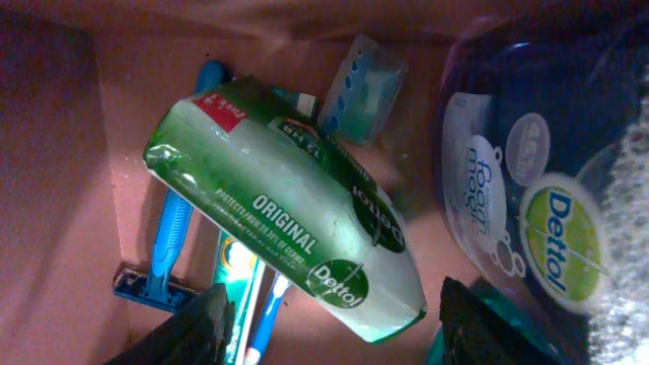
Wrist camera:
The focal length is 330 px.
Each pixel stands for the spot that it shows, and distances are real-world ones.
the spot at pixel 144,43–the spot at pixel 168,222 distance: 75 millimeters
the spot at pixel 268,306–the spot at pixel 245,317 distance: 12 millimeters
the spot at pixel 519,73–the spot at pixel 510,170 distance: 23 millimeters
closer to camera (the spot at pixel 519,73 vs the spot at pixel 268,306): The spot at pixel 519,73
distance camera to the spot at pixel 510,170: 71 millimeters
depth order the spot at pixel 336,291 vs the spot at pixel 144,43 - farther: The spot at pixel 144,43
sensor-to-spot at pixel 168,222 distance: 135 millimeters
